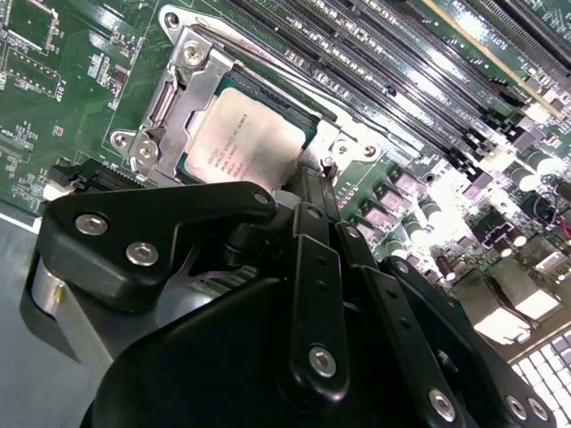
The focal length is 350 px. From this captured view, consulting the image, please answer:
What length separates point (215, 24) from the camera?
131mm

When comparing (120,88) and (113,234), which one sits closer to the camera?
(113,234)

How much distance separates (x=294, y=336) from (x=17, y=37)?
0.513 feet

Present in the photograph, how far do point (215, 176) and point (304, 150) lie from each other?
41 mm

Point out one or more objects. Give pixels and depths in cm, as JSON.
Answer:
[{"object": "cpu", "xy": [241, 148], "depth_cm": 14.9}]

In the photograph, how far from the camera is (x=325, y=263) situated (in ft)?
0.312

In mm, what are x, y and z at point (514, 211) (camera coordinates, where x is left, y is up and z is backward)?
(-113, 0, -172)

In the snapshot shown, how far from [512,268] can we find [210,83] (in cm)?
17.0

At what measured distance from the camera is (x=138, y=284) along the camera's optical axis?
69mm

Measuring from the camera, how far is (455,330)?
0.100 m

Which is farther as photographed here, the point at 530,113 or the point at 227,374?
the point at 530,113

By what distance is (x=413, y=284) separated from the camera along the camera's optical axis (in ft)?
0.376

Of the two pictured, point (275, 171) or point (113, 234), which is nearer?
point (113, 234)

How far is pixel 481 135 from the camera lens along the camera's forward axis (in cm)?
14.5

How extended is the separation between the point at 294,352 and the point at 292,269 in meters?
0.027

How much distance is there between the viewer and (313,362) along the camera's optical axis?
0.210ft

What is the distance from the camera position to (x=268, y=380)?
0.065 m

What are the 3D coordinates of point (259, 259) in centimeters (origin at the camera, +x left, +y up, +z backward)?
(0.8, -1.6, -11.5)
